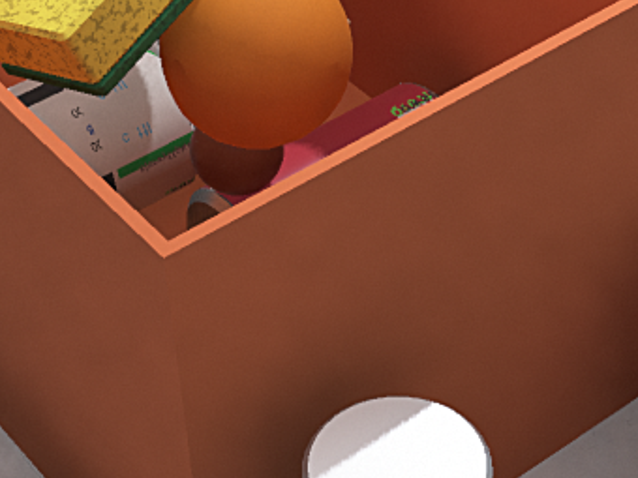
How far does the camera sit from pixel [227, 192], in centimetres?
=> 78.6 centimetres.
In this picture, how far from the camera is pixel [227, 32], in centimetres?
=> 71.0 centimetres.
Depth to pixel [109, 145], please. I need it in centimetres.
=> 83.5 centimetres.
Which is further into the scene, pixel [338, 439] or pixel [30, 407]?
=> Pixel [30, 407].
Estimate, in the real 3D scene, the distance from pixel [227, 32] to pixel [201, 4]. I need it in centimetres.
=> 1.7 centimetres.
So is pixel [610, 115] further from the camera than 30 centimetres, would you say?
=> Yes.
